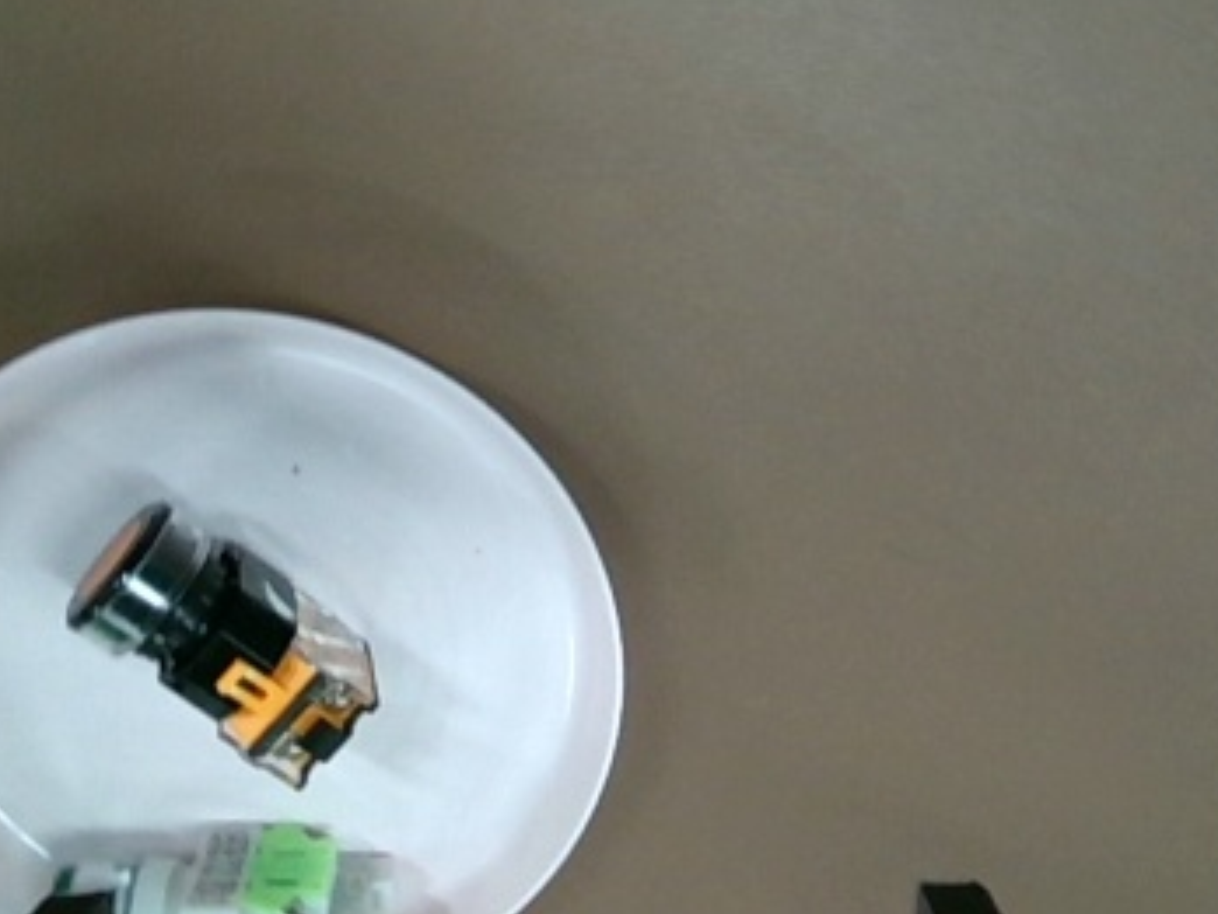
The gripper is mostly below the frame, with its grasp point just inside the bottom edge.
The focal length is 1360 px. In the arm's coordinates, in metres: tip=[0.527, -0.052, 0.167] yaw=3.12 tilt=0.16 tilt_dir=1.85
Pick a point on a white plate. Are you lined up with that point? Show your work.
White plate: at (19, 747)
Spot straight below the gripper: (519, 481)
Gap right in the image: about -0.128 m
Gap up in the image: about -0.068 m
Image right, in the arm's axes = (cos(yaw), sin(yaw)) = (cos(3.12), sin(3.12)) = (-1.000, 0.022)
Image up, in the arm's axes = (-sin(yaw), cos(yaw)) = (-0.022, -1.000)
Move = gap right * image right + gap up * image up = -0.128 * (-1.000, 0.022) + (-0.068) * (-0.022, -1.000) = (0.129, 0.065) m
Goal = tip + move = (0.527, -0.052) + (0.129, 0.065) = (0.656, 0.013) m
Distance to move = sqrt(0.129^2 + 0.065^2) = 0.144 m
Lined up (within 0.02 m)? 0.144 >= 0.02, so no
